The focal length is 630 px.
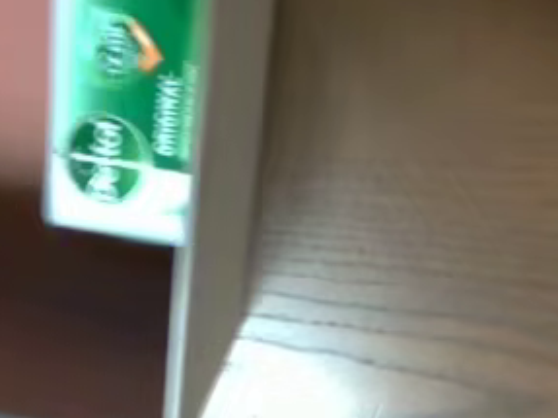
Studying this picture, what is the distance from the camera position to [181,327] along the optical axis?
0.128 meters

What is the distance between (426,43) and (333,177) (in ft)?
0.165

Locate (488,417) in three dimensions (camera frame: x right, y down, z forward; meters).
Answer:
(0.075, 0.074, 0.223)

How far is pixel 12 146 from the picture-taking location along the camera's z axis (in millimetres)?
221

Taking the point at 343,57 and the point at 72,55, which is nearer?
the point at 72,55

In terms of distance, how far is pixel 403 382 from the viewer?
0.733 feet

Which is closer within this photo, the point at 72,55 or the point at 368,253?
the point at 72,55

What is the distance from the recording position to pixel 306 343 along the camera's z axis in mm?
225

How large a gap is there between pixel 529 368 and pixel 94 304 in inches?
6.17

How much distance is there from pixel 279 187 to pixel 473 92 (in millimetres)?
68

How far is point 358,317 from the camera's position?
0.221m

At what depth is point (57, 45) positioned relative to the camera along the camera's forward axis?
0.562 ft

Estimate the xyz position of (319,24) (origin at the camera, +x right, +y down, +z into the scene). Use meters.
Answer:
(0.013, -0.057, 0.202)

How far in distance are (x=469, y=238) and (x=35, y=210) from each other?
0.151 metres

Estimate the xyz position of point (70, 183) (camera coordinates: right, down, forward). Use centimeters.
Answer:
(-6.0, -0.7, 18.0)

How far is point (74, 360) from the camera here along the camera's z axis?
19.2 centimetres

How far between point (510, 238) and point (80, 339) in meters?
0.147

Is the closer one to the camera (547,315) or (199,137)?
(199,137)

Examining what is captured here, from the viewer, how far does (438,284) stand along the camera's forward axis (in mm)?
215

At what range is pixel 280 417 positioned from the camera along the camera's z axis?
23.3 centimetres

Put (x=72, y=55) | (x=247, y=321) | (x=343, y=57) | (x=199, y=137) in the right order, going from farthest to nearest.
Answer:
1. (x=247, y=321)
2. (x=343, y=57)
3. (x=72, y=55)
4. (x=199, y=137)

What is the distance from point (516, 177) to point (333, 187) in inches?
2.28

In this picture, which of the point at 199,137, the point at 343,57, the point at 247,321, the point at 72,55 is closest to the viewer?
the point at 199,137
